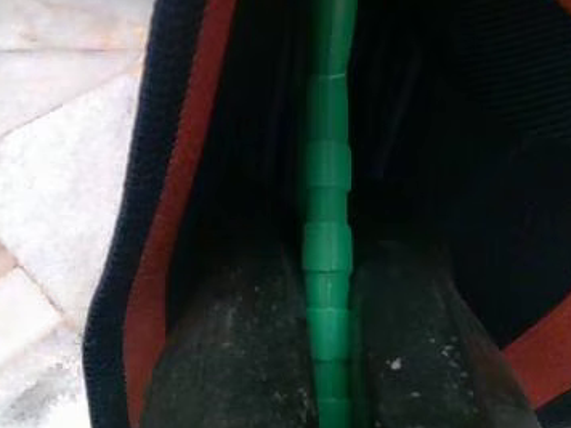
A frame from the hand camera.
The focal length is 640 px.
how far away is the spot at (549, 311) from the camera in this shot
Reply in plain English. In this image, the depth of the spot at (549, 311) is roughly 10.8 cm.
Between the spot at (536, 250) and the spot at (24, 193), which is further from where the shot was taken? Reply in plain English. Comparing the spot at (536, 250) and the spot at (24, 193), the more distant object is the spot at (24, 193).
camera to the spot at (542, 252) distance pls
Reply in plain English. The scene depth at the spot at (542, 252) is 10.4 cm.
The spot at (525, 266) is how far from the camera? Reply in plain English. The camera is separated from the spot at (525, 266) by 10.8 cm.
